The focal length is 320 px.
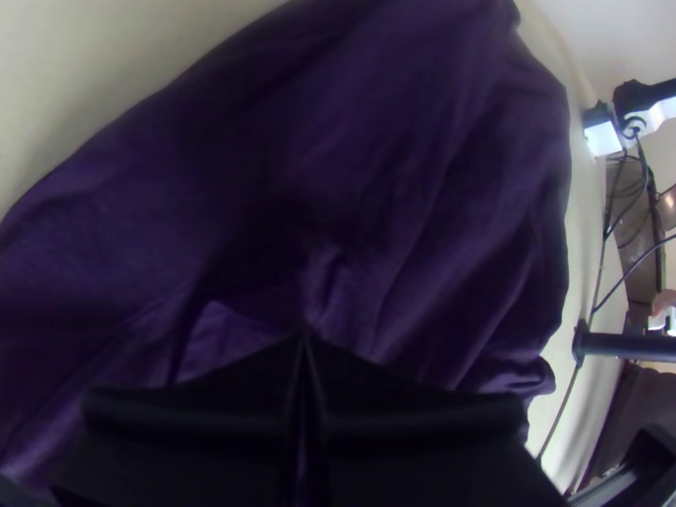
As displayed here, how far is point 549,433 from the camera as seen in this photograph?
0.27m

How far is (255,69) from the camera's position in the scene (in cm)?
13.8

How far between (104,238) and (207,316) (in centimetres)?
5.7

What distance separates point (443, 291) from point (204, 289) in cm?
12.8

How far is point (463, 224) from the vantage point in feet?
0.59

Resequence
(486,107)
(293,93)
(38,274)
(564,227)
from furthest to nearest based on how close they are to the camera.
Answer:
(564,227) > (486,107) > (293,93) > (38,274)

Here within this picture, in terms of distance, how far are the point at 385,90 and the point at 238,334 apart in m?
0.15

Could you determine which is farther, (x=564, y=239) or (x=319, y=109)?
(x=564, y=239)

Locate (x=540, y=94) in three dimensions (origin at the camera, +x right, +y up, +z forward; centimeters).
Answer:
(21.0, 15.9, 25.2)

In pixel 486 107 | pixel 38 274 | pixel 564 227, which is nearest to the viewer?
pixel 38 274

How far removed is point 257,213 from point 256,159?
0.03m

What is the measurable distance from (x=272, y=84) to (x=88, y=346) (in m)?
0.15

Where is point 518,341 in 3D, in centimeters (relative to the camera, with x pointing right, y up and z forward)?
(12.7, -5.9, 19.4)

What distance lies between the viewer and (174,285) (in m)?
0.12

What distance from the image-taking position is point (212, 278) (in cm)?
13.1

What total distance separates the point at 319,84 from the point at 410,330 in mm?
138

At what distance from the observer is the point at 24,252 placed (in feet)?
0.30

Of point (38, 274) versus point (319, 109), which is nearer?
point (38, 274)

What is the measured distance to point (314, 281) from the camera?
0.14 meters

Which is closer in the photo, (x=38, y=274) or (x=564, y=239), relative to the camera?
(x=38, y=274)

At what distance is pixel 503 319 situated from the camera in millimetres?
197

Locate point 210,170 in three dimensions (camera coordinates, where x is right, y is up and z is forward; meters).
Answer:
(-0.055, 0.037, 0.130)

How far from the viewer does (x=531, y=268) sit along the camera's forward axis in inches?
8.40
